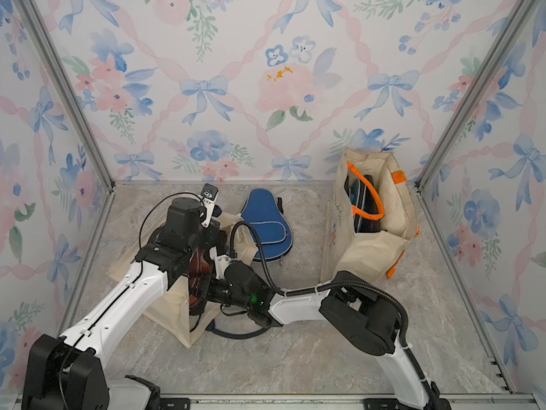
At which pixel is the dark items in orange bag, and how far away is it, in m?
(361, 197), 0.932 m
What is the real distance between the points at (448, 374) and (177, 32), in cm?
111.7
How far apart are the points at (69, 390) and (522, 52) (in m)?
1.181
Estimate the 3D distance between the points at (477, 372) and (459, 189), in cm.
54.3
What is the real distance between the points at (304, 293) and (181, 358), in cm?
40.6
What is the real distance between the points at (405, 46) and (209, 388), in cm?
102.5
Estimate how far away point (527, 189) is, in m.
0.800
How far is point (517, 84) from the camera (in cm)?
83.9
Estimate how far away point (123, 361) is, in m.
0.835
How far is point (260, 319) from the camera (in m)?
0.730
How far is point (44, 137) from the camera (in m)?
0.887
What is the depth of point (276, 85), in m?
0.976
